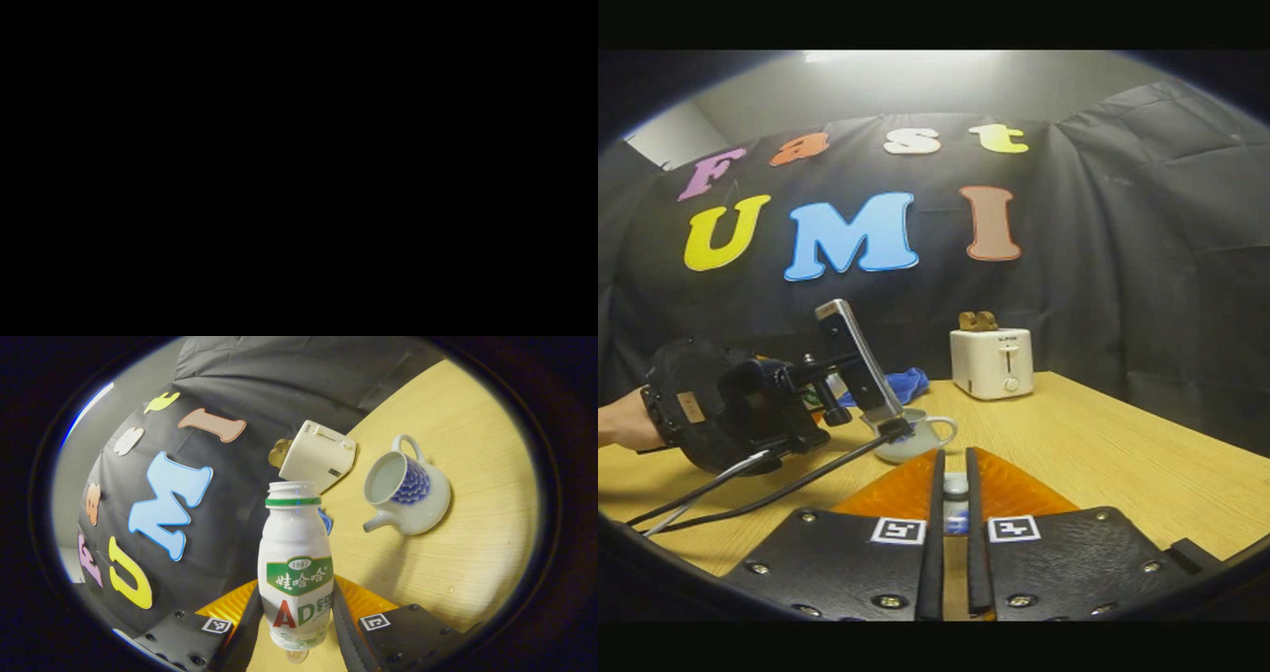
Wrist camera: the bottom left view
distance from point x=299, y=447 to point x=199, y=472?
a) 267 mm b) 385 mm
b)
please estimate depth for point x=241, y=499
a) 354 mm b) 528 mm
b)
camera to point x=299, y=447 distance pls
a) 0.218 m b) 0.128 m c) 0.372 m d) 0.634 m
c)
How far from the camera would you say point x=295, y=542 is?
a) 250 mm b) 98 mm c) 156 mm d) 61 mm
b)
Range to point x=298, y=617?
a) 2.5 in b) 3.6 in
b)
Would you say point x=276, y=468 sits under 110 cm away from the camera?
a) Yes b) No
a)
